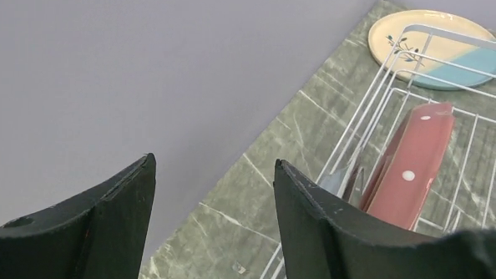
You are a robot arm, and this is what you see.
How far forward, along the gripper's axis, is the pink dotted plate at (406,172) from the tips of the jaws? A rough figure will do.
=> In the gripper's forward direction, the gap from the tips to the pink dotted plate at (406,172) measures 3 cm.
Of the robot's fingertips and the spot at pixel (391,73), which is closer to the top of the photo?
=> The spot at pixel (391,73) is closer to the top edge than the robot's fingertips.
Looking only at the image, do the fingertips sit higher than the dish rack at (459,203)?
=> Yes.
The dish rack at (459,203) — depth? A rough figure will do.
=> The distance between the lens and the dish rack at (459,203) is 38 cm.
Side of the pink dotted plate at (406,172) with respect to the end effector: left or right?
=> Aligning the TCP with the pink dotted plate at (406,172) requires a shift to the right.
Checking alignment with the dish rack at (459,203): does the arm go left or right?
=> Relative to the gripper, the dish rack at (459,203) is on the right.
